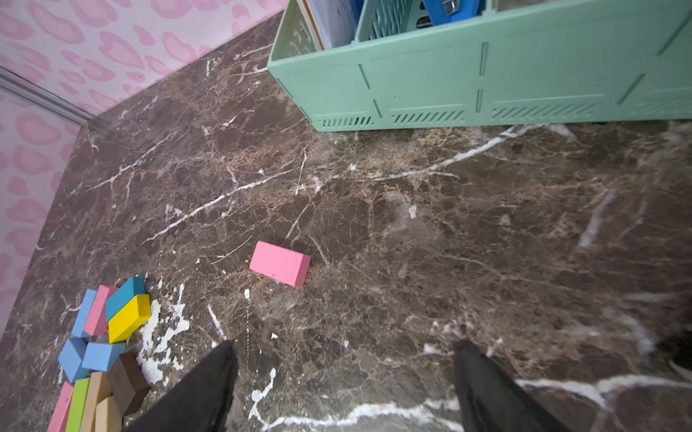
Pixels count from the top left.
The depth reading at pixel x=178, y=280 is 31 cm.
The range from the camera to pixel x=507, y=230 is 18 cm.
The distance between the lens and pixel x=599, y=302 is 15 cm.
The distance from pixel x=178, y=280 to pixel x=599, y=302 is 41 cm.
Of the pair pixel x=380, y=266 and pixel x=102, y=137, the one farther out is pixel x=102, y=137.
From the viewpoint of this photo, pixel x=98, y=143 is 55 cm away.
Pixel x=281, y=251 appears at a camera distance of 24 cm.
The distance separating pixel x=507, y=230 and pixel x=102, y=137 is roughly 78 cm.
